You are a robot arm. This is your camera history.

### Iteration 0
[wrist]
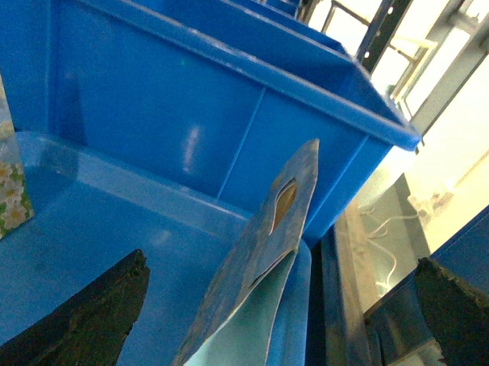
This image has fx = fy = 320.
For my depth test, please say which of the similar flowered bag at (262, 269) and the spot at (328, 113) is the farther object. spot at (328, 113)
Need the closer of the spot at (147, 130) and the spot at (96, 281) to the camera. spot at (96, 281)
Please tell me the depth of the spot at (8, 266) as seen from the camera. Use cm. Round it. 24

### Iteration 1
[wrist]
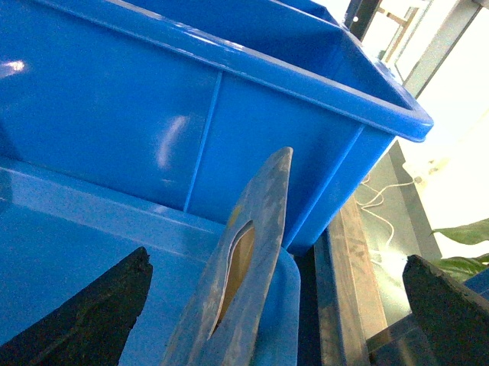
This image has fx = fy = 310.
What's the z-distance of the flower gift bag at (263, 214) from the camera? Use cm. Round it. 11
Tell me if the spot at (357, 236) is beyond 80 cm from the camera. Nope
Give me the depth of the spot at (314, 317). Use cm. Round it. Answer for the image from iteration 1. 26
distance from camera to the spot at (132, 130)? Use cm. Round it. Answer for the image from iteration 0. 32
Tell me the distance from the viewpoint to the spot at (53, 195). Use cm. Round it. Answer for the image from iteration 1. 26
